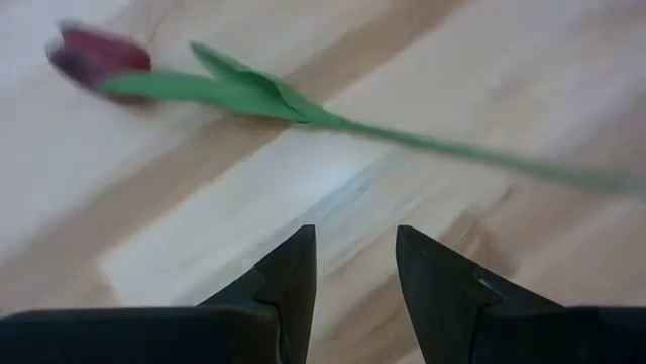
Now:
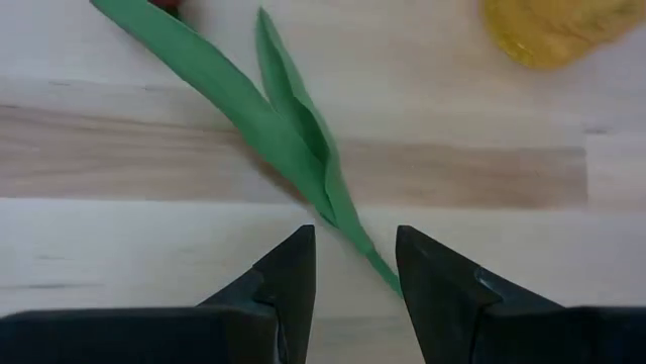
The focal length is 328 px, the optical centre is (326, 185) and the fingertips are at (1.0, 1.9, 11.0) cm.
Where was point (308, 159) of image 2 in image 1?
[267, 96]
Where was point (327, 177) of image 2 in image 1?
[286, 99]
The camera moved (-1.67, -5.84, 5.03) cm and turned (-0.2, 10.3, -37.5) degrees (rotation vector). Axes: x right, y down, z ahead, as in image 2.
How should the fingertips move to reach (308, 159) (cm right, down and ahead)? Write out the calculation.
In image 1: (267, 96)
Lens distortion: small
With the camera's turn undone = (267, 96) rotated by (0.2, -10.3, 37.5) degrees = (278, 55)
Shift in y = 55 - 159 = -104 px
Pixels from centre = 55 - 185 = -130 px
Depth = (focal length * move down - pixels from centre * move ahead) / shift = (328 * (-5.84) - (-130) * 5.03) / (-104) = (-1915.52 - (-653.9)) / (-104) = -1261.62 / (-104) = 12.1 cm
Right of the camera = (x - centre x) * depth / focal length = (308 - 326) * 12.1 / 328 = -0.7 cm
Down from the camera = (y - centre y) * depth / focal length = (159 - 185) * 12.1 / 328 = -1.0 cm
Offset = (right, down, depth) - fingertips = (-0.7, -1.0, 12.1) - (1.0, 1.9, 11.0) = (-1.7, -2.9, 1.1) cm
Is that point where the fingertips would close? no
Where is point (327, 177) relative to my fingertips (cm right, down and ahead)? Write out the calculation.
In image 1: (286, 99)
Lens distortion: small
With the camera's turn undone = (286, 99) rotated by (0.2, -10.3, 37.5) degrees = (292, 70)
Shift in y = 70 - 177 = -107 px
Pixels from centre = 70 - 185 = -115 px
Depth = (focal length * move down - pixels from centre * move ahead) / shift = (328 * (-5.84) - (-115) * 5.03) / (-107) = (-1915.52 - (-578.45)) / (-107) = -1337.07 / (-107) = 12.5 cm
Right of the camera = (x - centre x) * depth / focal length = (327 - 326) * 12.5 / 328 = 0.0 cm
Down from the camera = (y - centre y) * depth / focal length = (177 - 185) * 12.5 / 328 = -0.3 cm
Offset = (right, down, depth) - fingertips = (0.0, -0.3, 12.5) - (1.0, 1.9, 11.0) = (-1.0, -2.2, 1.5) cm
Is that point where the fingertips would close? no
